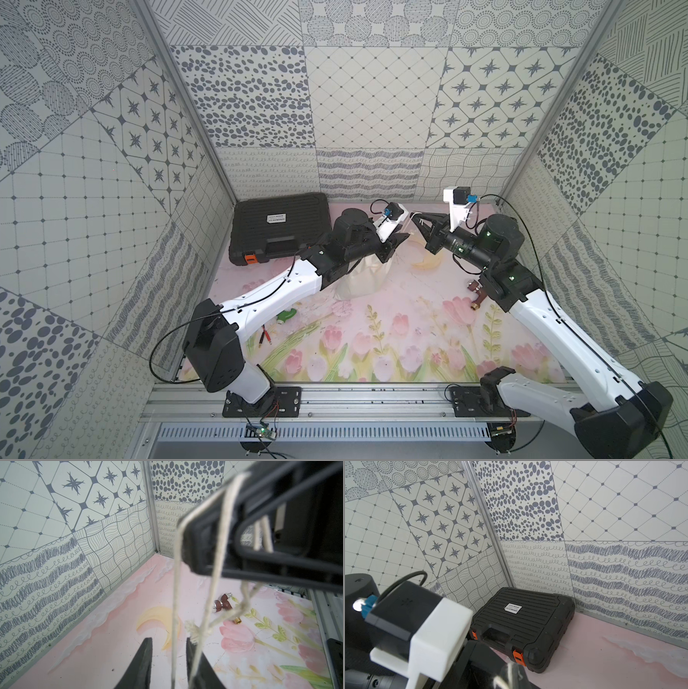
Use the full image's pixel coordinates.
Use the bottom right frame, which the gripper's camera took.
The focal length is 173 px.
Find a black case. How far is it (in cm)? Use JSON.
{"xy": [529, 624], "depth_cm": 58.7}
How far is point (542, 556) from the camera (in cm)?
71.2
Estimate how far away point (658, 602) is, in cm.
46.6
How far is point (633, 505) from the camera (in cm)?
40.1
